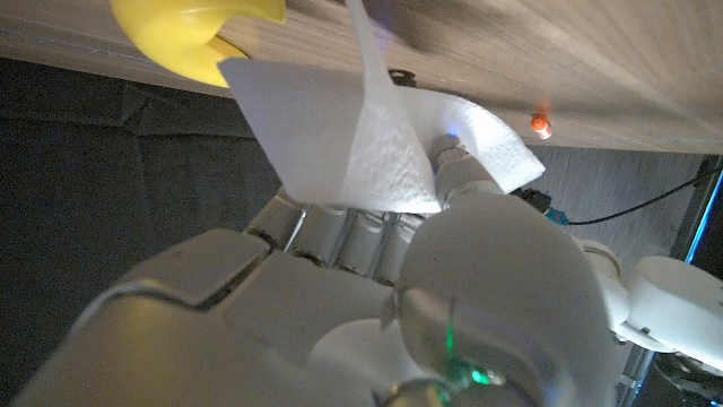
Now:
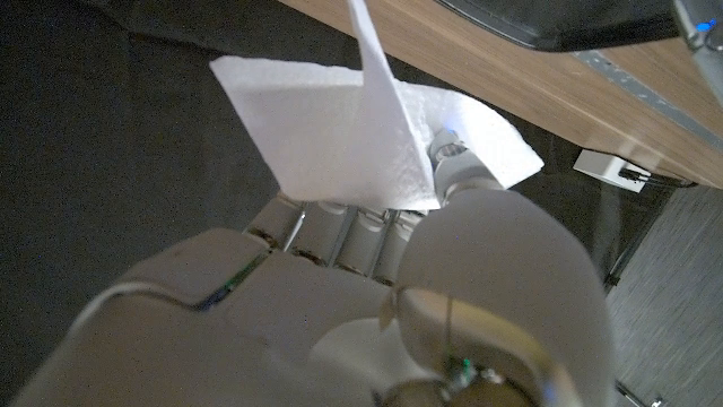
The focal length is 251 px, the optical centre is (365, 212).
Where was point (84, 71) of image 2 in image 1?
[111, 164]
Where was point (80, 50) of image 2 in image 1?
[108, 152]
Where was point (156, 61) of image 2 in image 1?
[159, 148]
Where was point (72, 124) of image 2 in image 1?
[104, 200]
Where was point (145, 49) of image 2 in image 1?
[151, 142]
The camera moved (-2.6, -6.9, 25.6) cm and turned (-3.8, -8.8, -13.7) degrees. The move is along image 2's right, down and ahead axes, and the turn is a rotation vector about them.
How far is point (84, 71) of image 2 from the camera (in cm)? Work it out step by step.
In image 1: (111, 164)
Lens distortion: small, but non-square pixels can throw off triangulation
Depth ~ 35.0 cm
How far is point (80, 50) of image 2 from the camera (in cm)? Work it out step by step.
In image 1: (108, 152)
Lens distortion: small, but non-square pixels can throw off triangulation
Depth ~ 34.2 cm
